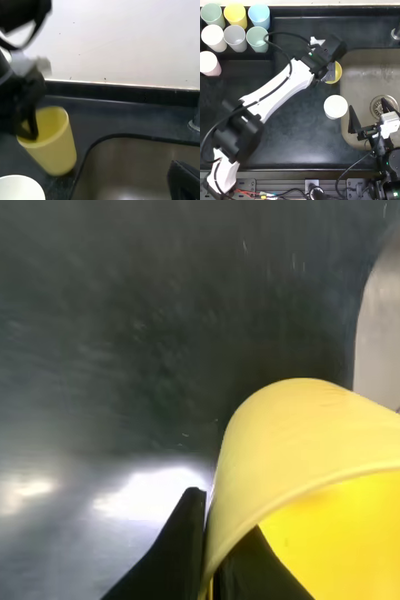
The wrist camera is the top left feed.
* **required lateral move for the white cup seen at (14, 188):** Left.
